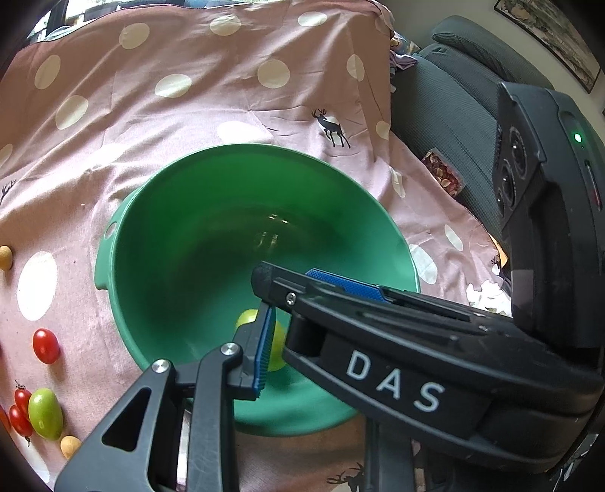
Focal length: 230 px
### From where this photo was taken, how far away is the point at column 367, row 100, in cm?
44.9

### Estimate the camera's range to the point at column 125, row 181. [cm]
16.7

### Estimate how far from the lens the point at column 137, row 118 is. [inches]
9.7

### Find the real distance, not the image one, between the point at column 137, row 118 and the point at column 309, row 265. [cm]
33.9

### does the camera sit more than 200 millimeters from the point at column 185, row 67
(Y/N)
Y

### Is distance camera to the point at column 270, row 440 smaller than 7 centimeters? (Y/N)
N

